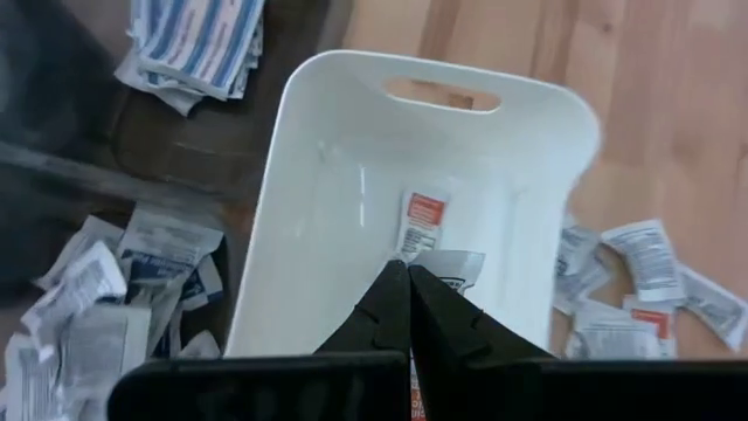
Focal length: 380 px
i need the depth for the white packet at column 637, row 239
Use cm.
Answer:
Depth: 23.1 cm.
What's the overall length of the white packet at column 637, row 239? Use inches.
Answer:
Roughly 1.9 in.
